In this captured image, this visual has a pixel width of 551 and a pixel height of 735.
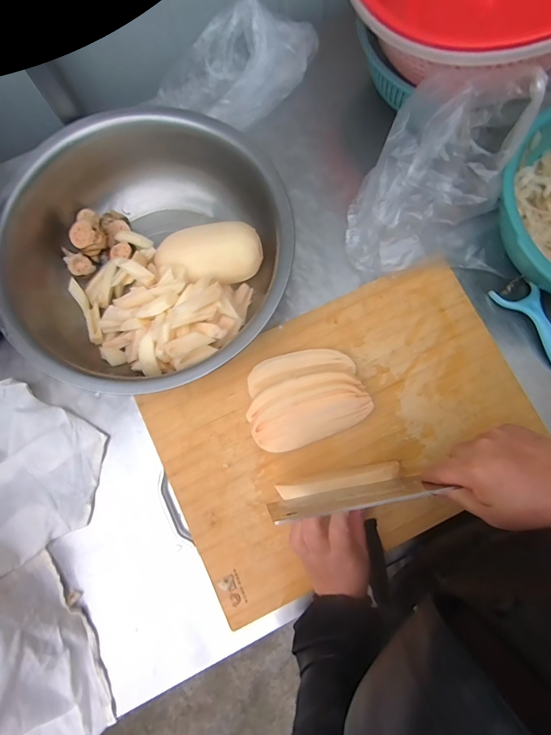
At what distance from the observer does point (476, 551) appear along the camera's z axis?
0.333 meters

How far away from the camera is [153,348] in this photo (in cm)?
44.5

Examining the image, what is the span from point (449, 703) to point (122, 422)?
0.458 metres

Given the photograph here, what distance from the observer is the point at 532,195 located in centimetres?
51.7

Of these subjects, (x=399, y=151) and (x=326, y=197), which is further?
(x=326, y=197)

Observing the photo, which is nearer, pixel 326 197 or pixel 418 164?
pixel 418 164

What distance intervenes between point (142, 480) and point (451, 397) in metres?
0.429

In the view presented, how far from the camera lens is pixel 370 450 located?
469mm

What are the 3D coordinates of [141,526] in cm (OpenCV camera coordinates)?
(-17.9, 21.4, 48.6)

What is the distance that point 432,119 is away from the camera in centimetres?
40.8

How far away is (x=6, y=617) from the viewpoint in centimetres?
42.0

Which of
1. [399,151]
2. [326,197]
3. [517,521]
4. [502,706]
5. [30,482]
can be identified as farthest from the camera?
[326,197]

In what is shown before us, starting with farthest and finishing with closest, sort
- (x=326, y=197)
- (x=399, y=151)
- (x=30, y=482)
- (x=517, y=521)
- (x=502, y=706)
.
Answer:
1. (x=326, y=197)
2. (x=30, y=482)
3. (x=399, y=151)
4. (x=517, y=521)
5. (x=502, y=706)

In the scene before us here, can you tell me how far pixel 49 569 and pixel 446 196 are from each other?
0.693 meters

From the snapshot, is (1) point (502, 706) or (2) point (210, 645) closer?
(1) point (502, 706)

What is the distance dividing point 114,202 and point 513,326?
61.8 centimetres

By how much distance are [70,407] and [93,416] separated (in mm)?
36

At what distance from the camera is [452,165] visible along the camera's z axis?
16.87 inches

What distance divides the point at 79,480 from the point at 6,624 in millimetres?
164

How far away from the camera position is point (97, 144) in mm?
478

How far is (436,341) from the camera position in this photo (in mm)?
488

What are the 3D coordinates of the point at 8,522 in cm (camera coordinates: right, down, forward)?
(-34.5, 20.1, 47.2)

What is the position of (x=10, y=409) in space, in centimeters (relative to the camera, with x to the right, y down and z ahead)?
(-36.2, 5.7, 50.0)
